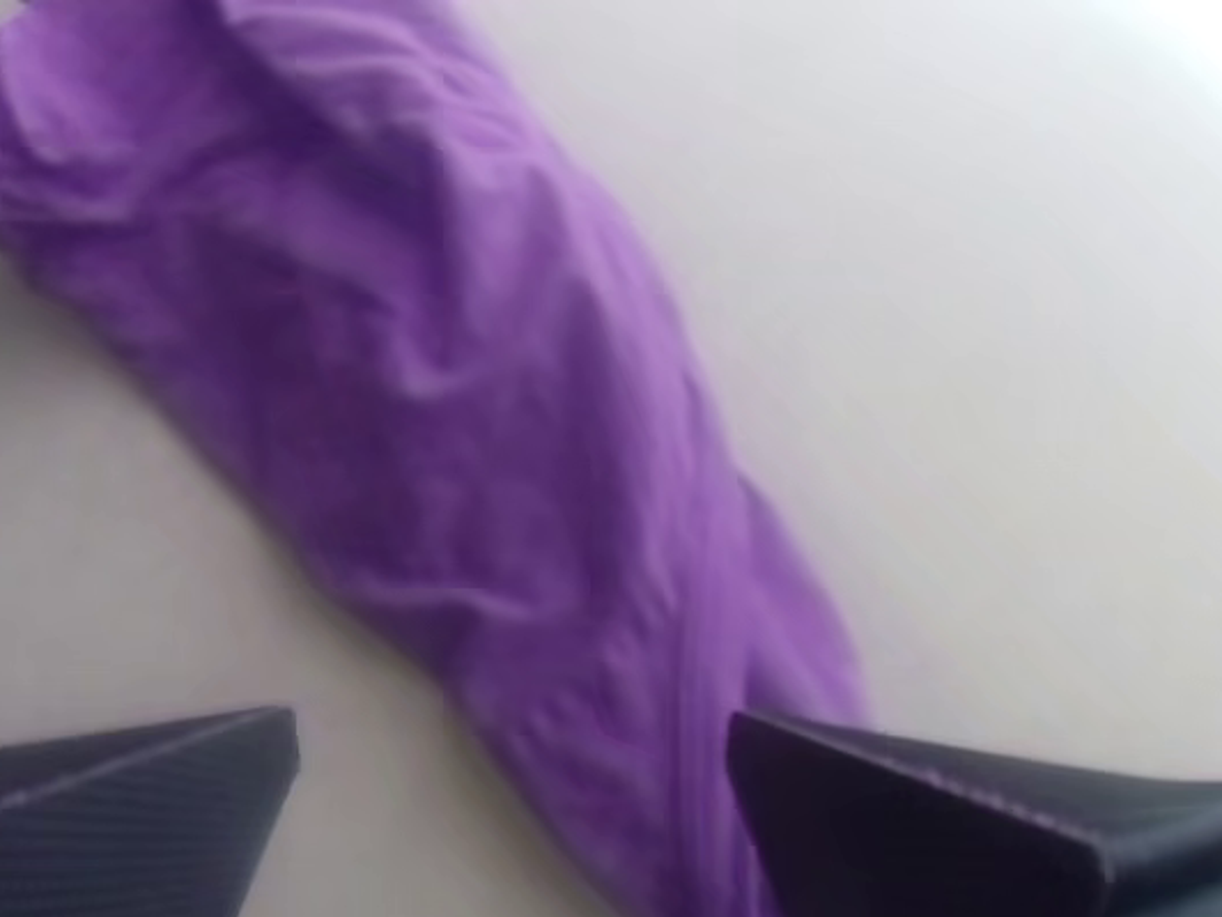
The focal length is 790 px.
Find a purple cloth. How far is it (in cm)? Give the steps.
Location: (267, 173)
Opposite edges: (348, 606), (672, 303)
Apparent span = sqrt((672 - 348)^2 + (606 - 303)^2) = 444 px
Real span: about 11.6 cm
Depth = focal length * real span / apparent span = 790 * 11.6 / 444 = 20.6 cm
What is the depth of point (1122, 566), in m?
0.187
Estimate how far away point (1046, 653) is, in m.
0.188
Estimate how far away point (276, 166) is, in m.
0.212
